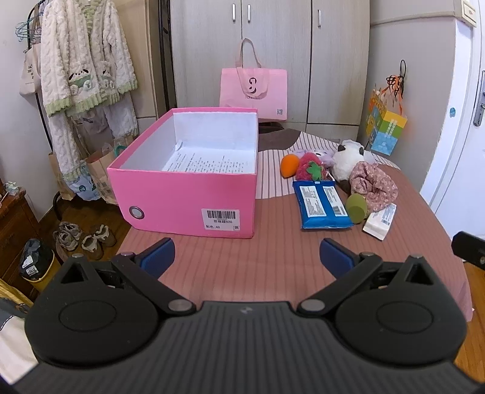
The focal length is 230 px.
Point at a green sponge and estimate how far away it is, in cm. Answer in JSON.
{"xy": [356, 205], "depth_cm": 32.9}
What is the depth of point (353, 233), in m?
0.33
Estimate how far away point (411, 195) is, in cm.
41.0
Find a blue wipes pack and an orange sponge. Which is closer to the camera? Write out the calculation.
Blue wipes pack: at (322, 209), depth ≈ 34.3 cm
Orange sponge: at (288, 166), depth ≈ 44.4 cm
Compare the depths: 34.3 < 44.4
Answer: blue wipes pack
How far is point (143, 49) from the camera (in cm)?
100.4
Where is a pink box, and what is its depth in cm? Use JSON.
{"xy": [185, 178], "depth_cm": 26.2}
